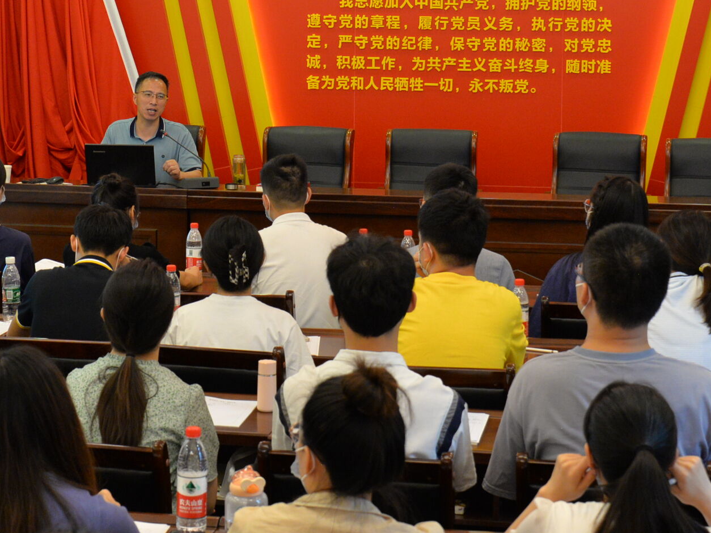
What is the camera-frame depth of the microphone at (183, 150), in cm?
865.7
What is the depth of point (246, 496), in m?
3.556
